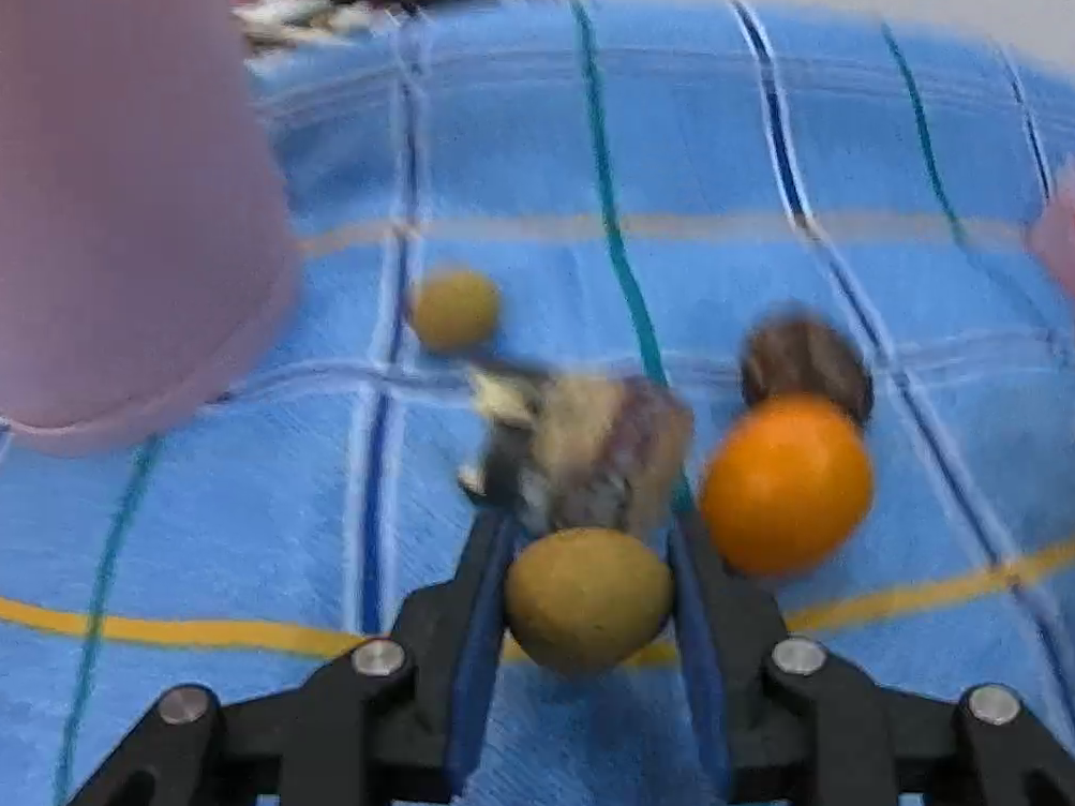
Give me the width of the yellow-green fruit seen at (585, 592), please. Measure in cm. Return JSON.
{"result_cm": 2.6}
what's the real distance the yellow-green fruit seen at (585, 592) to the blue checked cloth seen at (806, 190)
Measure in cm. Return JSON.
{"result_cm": 21.4}
